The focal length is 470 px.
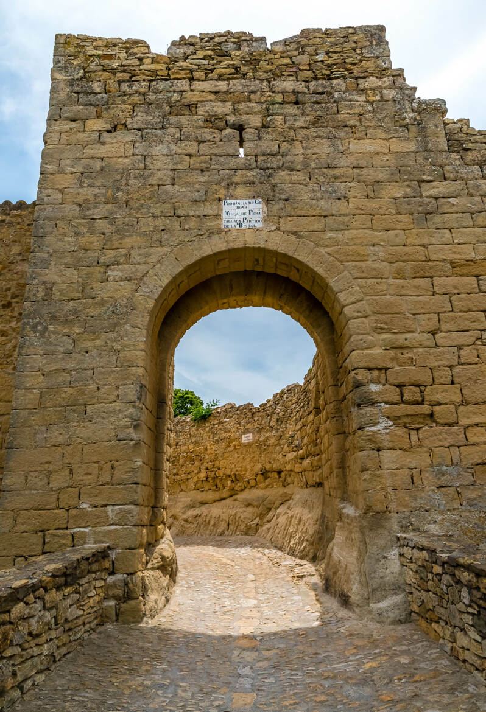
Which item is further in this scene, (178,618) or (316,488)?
(316,488)

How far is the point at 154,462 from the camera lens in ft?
17.6

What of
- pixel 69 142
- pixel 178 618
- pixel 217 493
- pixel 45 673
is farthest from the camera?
pixel 217 493

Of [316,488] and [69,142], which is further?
[316,488]

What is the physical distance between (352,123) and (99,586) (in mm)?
5732

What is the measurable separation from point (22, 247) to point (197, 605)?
4934 mm

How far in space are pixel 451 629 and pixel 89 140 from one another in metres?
6.05

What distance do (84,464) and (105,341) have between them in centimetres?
128

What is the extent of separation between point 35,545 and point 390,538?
3280mm

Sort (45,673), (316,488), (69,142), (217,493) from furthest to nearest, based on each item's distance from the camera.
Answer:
(217,493), (316,488), (69,142), (45,673)

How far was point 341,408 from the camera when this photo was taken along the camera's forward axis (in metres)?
5.55

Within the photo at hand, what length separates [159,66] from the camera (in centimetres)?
597

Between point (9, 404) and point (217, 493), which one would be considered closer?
point (9, 404)

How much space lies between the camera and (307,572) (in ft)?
20.4

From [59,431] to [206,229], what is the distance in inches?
106

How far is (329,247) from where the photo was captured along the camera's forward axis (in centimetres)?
521

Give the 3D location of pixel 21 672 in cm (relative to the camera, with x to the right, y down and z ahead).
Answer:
(-127, 182, 268)

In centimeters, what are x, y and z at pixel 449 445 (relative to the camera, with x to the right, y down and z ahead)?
(202, 88, 455)

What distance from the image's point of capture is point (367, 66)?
590cm

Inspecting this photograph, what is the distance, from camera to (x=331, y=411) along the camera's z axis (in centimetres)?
566

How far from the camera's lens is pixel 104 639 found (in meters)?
3.78

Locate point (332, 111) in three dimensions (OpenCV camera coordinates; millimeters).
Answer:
(1100, -3014, 5746)

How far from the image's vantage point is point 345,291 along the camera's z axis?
504 centimetres
